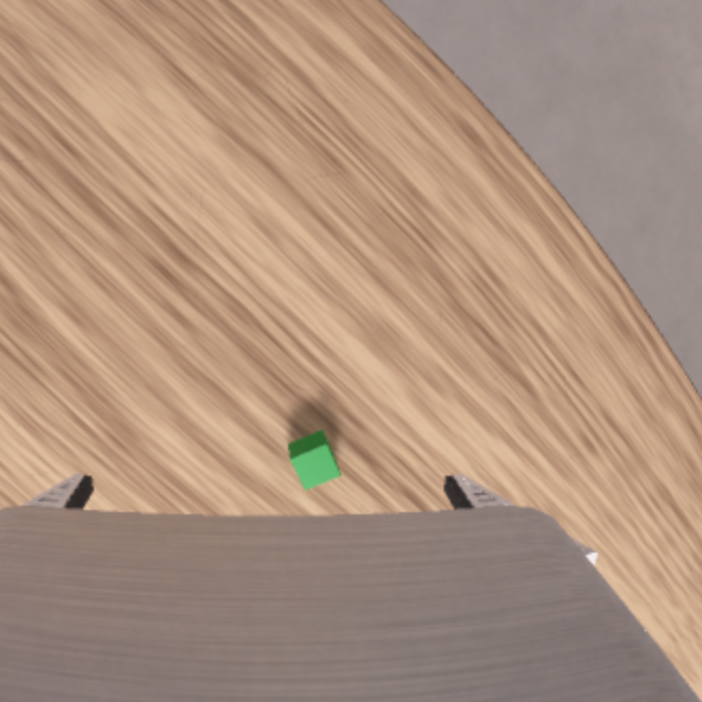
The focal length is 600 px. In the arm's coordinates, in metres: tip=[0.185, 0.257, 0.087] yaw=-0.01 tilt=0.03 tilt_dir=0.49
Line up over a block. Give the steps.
Block: pixel (314, 459)
Spot straight below the gripper: (260, 351)
Offset right in the picture ≈ 0.028 m
Offset up in the picture ≈ -0.052 m
Picture right, in the arm's axes = (cos(yaw), sin(yaw)) = (cos(-0.01), sin(-0.01)) = (1.000, -0.010)
Picture up, in the arm's axes = (-sin(yaw), cos(yaw)) = (0.010, 1.000)
Move = offset right × picture right + offset up × picture up = 0.028 × (1.000, -0.010) + (-0.052) × (0.010, 1.000) = (0.027, -0.052) m
Goal = tip + move = (0.185, 0.257) + (0.027, -0.052) = (0.212, 0.205) m
Distance to move = √(0.027² + (-0.052)²) = 0.059 m
Lined up before moving (within 0.02 m)? 0.059 ≥ 0.02, so no
